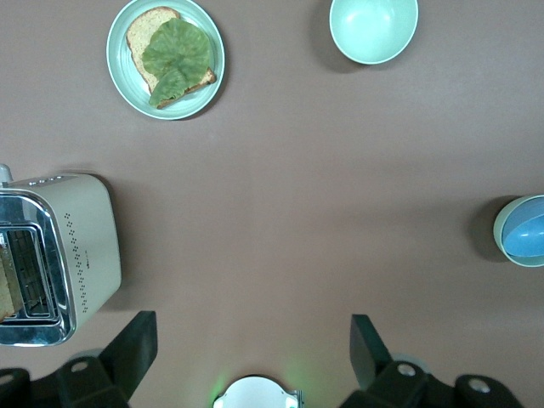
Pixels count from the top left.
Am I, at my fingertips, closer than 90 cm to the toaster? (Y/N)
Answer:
Y
